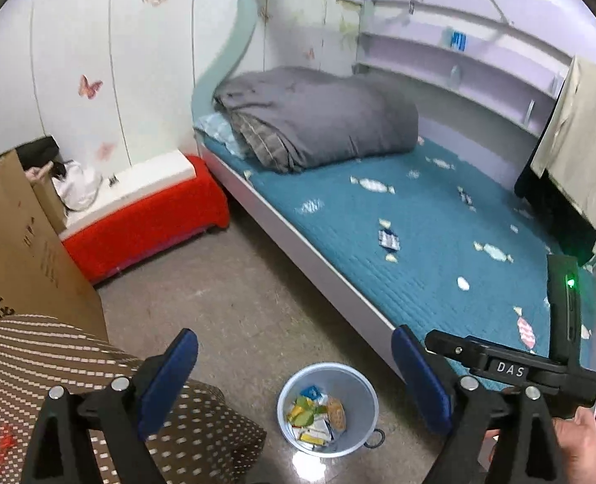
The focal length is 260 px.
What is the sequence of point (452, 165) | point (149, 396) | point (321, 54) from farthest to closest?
point (321, 54), point (452, 165), point (149, 396)

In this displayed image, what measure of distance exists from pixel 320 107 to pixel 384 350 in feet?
2.765

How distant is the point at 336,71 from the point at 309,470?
209.1cm

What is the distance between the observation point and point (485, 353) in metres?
0.124

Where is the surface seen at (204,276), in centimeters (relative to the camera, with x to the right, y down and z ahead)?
(-42.8, 15.3, 110.5)

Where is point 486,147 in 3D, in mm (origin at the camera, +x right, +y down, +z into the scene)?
(1059, -556, 1087)

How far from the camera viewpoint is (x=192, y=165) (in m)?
1.033

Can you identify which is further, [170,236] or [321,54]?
[321,54]

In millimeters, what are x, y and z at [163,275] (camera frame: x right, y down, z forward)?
(-640, 151, 1090)

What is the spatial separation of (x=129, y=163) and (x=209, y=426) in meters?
1.338

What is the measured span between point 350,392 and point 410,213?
59.5cm

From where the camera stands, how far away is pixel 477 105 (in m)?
1.010

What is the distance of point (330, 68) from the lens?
141.0 cm

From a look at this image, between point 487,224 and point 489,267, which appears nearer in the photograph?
point 489,267

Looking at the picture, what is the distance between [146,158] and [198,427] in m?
1.349

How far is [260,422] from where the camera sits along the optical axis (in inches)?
26.68

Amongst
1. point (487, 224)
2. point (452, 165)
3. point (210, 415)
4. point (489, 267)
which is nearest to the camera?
point (210, 415)

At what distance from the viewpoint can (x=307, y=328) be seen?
3.109 ft

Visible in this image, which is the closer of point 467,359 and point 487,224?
point 467,359

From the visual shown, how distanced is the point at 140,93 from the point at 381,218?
1.199m

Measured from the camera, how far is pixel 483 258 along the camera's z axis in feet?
2.194

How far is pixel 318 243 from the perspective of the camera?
69.0cm

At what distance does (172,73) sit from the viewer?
935 millimetres
